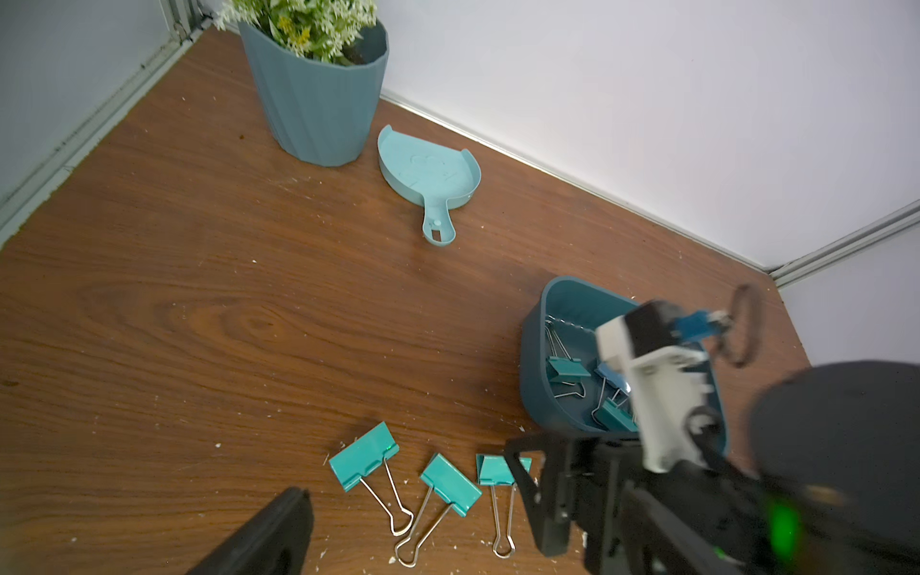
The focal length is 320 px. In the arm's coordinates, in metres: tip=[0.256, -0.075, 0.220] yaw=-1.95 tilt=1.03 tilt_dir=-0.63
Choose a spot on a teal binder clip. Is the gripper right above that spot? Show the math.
Teal binder clip: at (356, 462)
Going straight down, the gripper lands at: (363, 498)
Gap right in the picture ≈ -0.011 m
Gap up in the picture ≈ 0.023 m
Picture right, in the arm's axes = (cos(yaw), sin(yaw)) = (cos(-1.95), sin(-1.95)) = (-0.370, -0.929)
Picture up, in the arm's axes = (-sin(yaw), cos(yaw)) = (0.929, -0.370)
Move = gap right · picture right + gap up · picture up = -0.011 · (-0.370, -0.929) + 0.023 · (0.929, -0.370) = (0.025, 0.002) m
Target = tip + move = (0.256, -0.075) + (0.025, 0.002) = (0.281, -0.073) m
Distance to move = √(0.025² + 0.002²) = 0.025 m
Lined up (within 0.02 m)? 0.025 ≥ 0.02, so no
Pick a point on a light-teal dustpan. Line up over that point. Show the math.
Light-teal dustpan: at (432, 174)
Going straight down, the gripper lands at: (363, 498)
Gap right in the picture ≈ 0.039 m
Gap up in the picture ≈ 0.364 m
Picture right, in the arm's axes = (cos(yaw), sin(yaw)) = (cos(-1.95), sin(-1.95)) = (-0.370, -0.929)
Picture up, in the arm's axes = (-sin(yaw), cos(yaw)) = (0.929, -0.370)
Move = gap right · picture right + gap up · picture up = 0.039 · (-0.370, -0.929) + 0.364 · (0.929, -0.370) = (0.324, -0.171) m
Target = tip + move = (0.256, -0.075) + (0.324, -0.171) = (0.580, -0.246) m
Distance to move = √(0.324² + (-0.171)²) = 0.366 m
Lined up already (within 0.02 m)? 0.366 ≥ 0.02, so no
